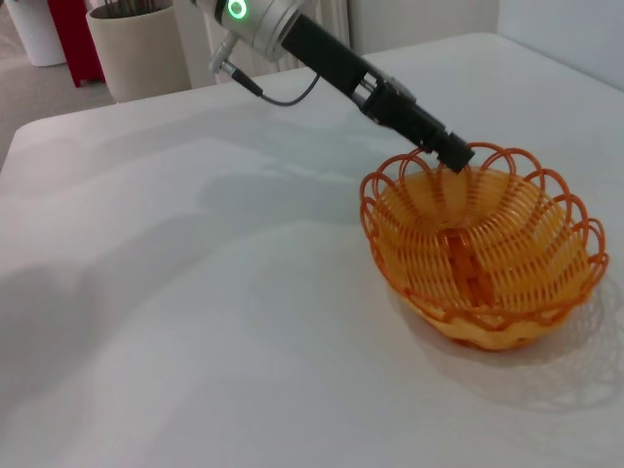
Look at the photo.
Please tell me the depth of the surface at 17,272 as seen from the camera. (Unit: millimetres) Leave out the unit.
418
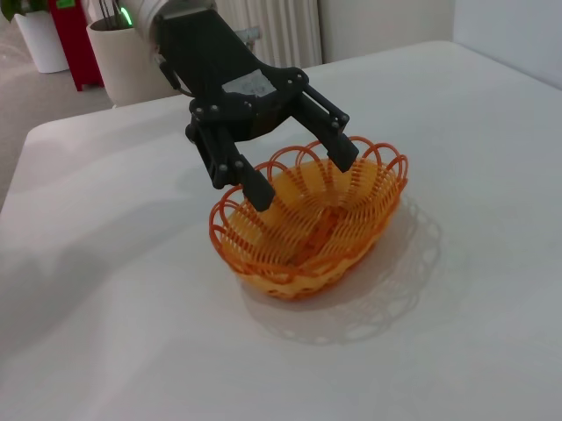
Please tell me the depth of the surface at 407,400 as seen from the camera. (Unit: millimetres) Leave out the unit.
275
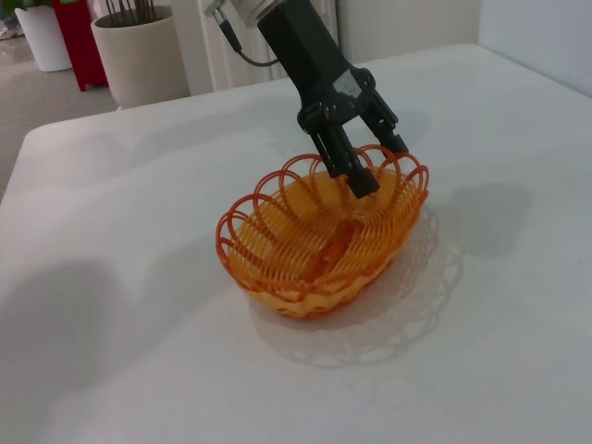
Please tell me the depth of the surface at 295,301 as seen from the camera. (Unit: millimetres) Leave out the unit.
328
